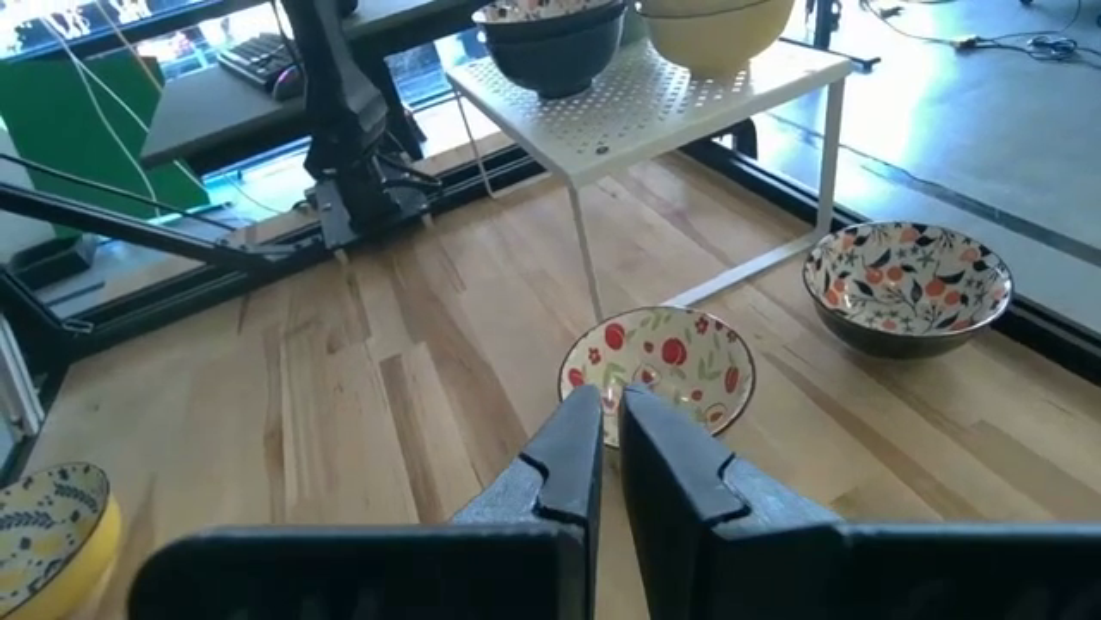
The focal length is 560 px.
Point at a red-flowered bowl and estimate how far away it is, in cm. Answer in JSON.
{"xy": [666, 347], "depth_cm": 39.7}
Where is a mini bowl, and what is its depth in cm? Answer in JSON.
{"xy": [907, 283], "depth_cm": 40.9}
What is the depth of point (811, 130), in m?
2.39
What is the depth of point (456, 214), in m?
0.68
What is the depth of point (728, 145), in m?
0.65
